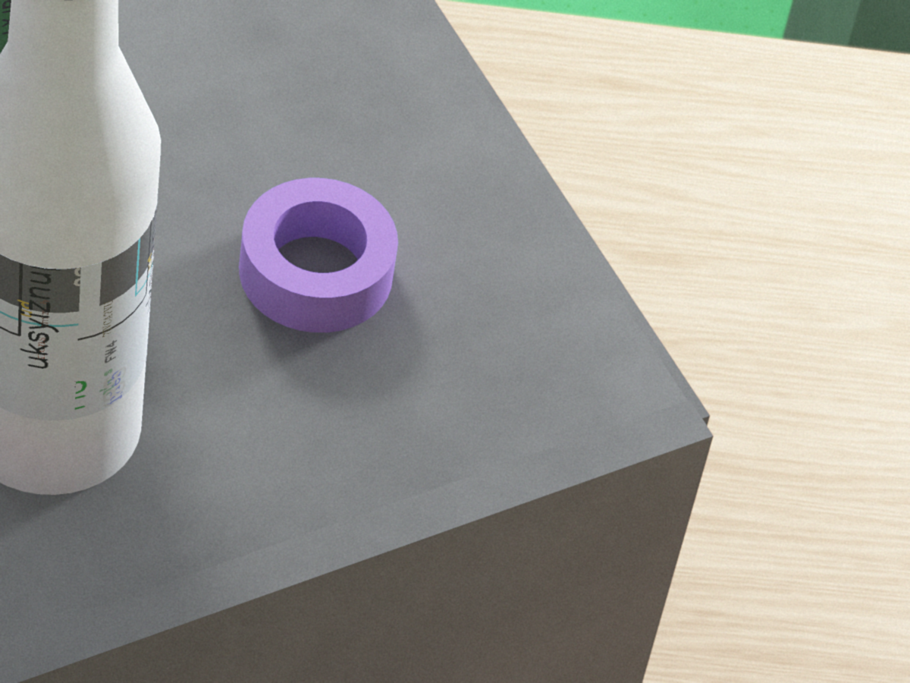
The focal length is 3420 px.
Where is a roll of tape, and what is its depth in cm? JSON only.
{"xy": [314, 291], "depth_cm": 114.7}
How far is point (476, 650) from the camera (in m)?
1.189
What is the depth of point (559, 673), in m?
1.233
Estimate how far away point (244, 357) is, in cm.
115.1
